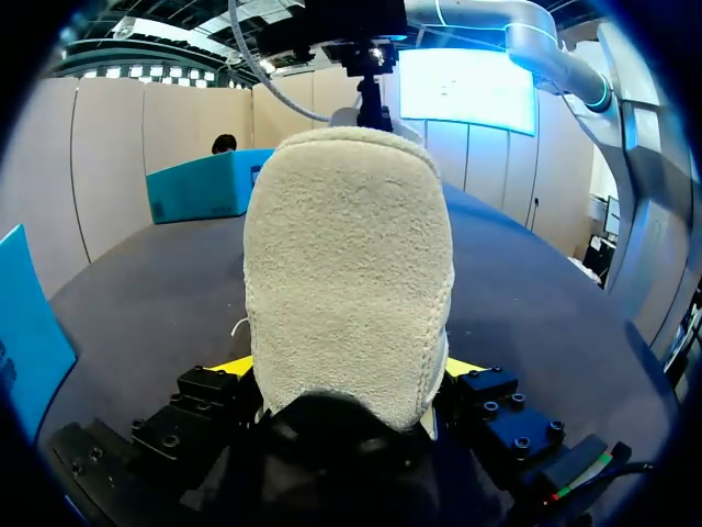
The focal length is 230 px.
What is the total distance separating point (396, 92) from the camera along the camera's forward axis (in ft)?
5.437

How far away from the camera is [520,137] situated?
1.511 metres

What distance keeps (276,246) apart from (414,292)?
0.042m

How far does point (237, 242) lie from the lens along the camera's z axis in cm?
31.8

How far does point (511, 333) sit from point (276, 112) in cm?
293.0

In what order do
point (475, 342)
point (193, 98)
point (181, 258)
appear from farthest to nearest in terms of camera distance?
point (193, 98) > point (181, 258) > point (475, 342)

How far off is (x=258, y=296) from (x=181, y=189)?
0.533m

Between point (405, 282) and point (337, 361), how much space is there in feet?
0.101

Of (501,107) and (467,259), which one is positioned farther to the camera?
(501,107)

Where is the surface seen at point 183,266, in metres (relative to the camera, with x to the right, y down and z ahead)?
(-0.219, -0.003, 0.251)

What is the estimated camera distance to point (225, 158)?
1.247 feet

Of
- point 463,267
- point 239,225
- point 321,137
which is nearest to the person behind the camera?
point 321,137

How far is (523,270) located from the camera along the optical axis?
242mm

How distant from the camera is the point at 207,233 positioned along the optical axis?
1.179 ft

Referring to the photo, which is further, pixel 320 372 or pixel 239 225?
pixel 239 225

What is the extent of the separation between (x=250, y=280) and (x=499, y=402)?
0.098 metres

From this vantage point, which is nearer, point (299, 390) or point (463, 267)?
point (299, 390)

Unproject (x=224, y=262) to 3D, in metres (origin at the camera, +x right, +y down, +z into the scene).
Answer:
(-0.154, -0.007, 0.258)

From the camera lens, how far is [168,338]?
14.1 centimetres

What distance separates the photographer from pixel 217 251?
0.288m

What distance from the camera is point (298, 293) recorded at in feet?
0.215

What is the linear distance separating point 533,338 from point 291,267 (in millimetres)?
195

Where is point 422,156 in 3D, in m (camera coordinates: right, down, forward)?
(0.022, -0.034, 0.061)
